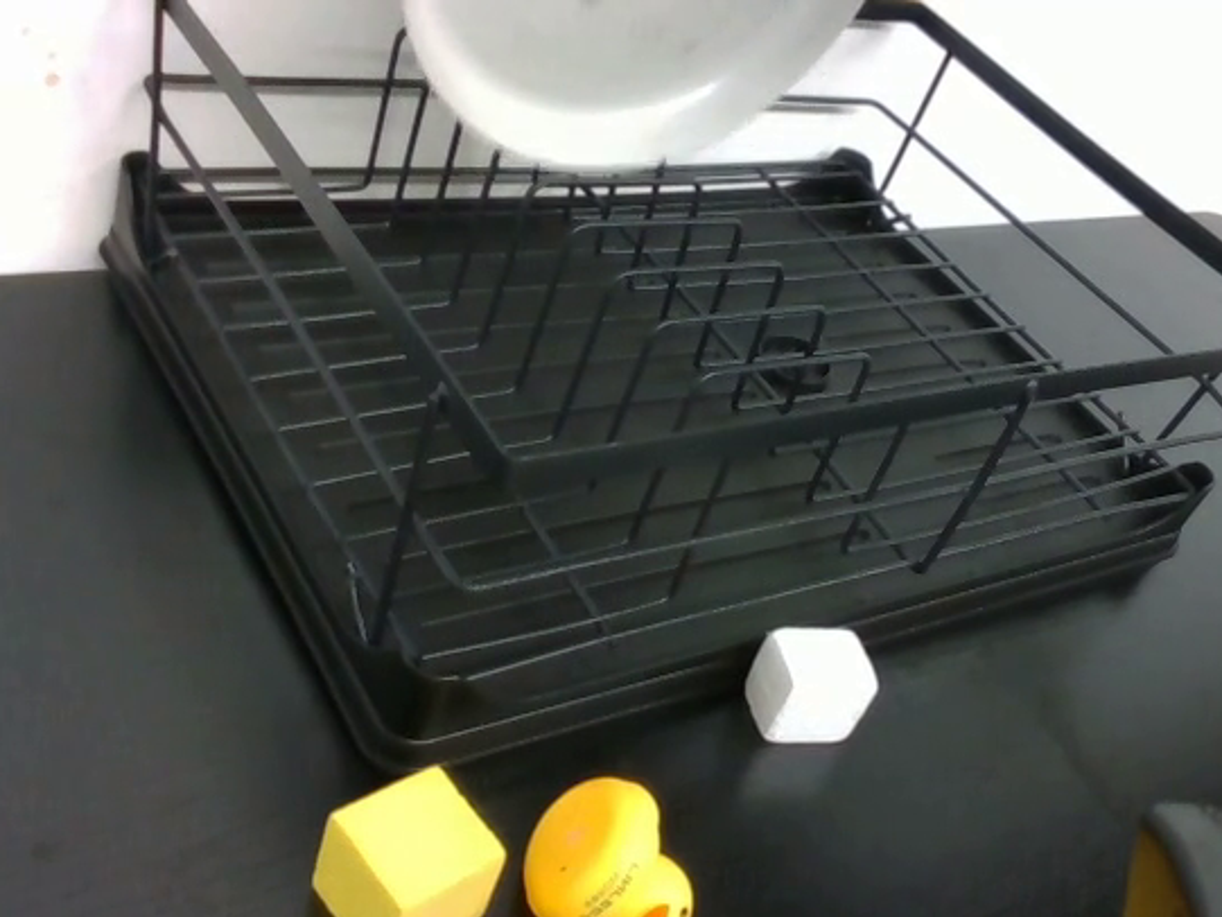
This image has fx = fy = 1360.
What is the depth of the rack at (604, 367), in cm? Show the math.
True size ≈ 46.0 cm
Edges: (170, 383), (1220, 386)
Apparent size = √((1220 - 170)² + (386 - 383)²) = 1050 px
Distance from the camera = focal length · true size / apparent size = 1360 · 46.0 / 1050 = 59.6 cm
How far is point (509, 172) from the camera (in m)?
0.709
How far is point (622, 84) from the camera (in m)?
0.566
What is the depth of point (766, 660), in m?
0.500
